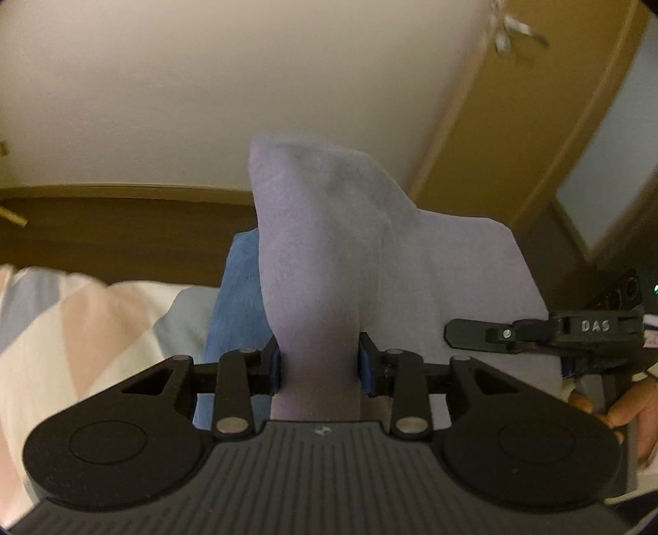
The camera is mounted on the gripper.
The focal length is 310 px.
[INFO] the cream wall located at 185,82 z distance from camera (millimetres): 836
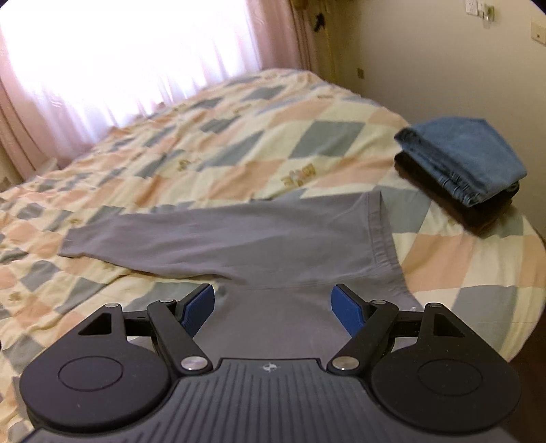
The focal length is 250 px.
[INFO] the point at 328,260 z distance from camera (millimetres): 400
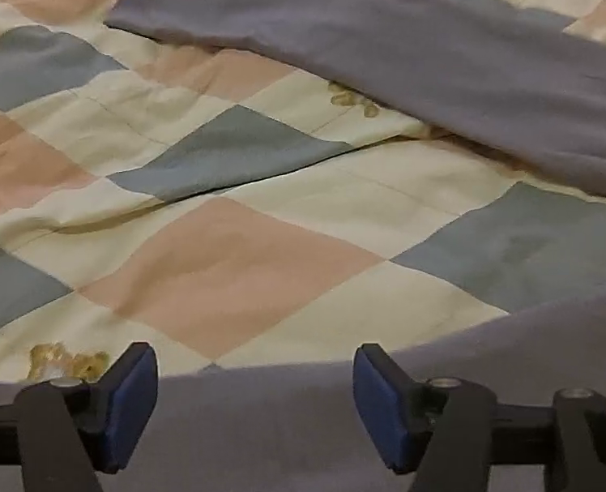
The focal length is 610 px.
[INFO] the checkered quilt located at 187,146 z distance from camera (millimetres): 513
